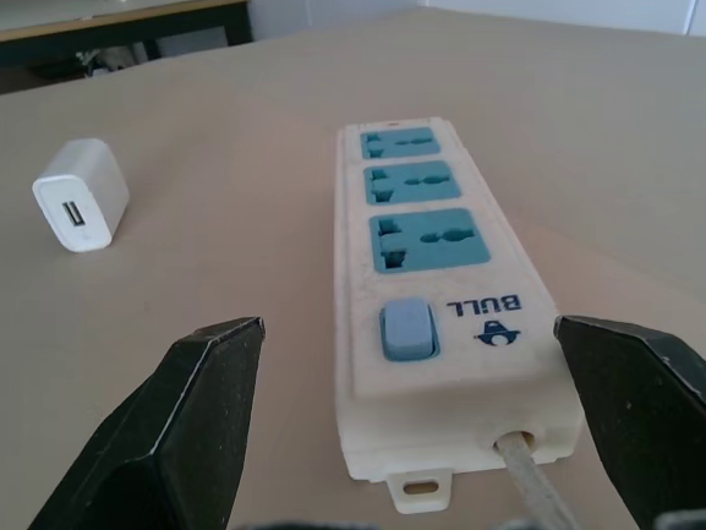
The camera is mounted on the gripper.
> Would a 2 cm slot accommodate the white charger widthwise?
nope
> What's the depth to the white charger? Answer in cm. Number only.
21.3
